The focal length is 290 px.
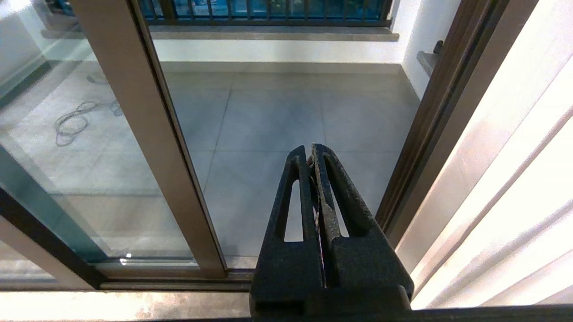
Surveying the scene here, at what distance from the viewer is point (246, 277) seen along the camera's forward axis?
1.077 meters
